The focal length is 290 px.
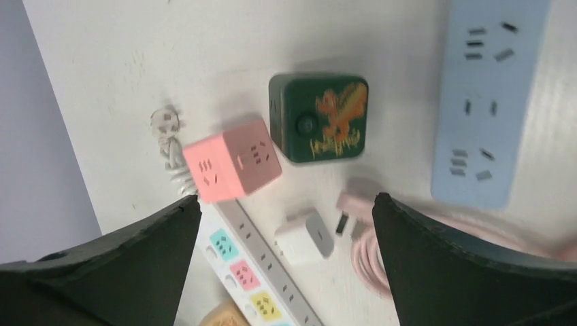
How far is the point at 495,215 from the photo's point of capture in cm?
20.6

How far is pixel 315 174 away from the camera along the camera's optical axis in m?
0.275

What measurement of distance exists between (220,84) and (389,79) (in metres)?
0.167

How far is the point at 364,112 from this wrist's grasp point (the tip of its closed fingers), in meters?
0.084

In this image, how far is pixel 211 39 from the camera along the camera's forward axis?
0.950 ft

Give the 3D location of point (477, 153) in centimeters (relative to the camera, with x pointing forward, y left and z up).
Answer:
(17.7, -11.3, 0.5)

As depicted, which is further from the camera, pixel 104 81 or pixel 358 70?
pixel 104 81

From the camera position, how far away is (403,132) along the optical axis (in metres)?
0.222

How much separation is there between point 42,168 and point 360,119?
0.599 meters

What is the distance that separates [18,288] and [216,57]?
0.895ft

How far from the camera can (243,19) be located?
26.4 cm

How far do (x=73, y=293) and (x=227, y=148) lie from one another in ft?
0.606

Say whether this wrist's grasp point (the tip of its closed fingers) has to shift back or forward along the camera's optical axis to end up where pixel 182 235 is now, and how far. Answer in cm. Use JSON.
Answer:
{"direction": "back", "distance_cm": 2.5}

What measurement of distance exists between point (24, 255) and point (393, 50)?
2.251 ft

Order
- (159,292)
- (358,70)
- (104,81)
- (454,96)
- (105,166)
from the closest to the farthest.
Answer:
(159,292)
(454,96)
(358,70)
(104,81)
(105,166)

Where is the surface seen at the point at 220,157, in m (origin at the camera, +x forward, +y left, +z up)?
(0.250, 0.057, 0.003)

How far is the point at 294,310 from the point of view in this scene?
322 millimetres

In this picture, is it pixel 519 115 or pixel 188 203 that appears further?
pixel 519 115

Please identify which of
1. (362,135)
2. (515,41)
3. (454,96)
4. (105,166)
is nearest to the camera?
(515,41)

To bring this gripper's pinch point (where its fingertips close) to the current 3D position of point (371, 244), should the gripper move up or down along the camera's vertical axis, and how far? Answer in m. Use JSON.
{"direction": "down", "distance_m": 0.057}

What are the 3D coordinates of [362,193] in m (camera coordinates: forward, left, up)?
(0.256, -0.064, -0.028)

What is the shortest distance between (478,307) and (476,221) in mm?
170

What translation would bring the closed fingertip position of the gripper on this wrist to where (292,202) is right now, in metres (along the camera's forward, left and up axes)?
(0.151, -0.005, -0.024)

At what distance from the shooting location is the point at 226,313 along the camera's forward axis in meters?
0.357

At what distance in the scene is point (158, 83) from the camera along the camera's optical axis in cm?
35.1

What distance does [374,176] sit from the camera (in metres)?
0.245

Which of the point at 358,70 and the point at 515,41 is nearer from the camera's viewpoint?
the point at 515,41
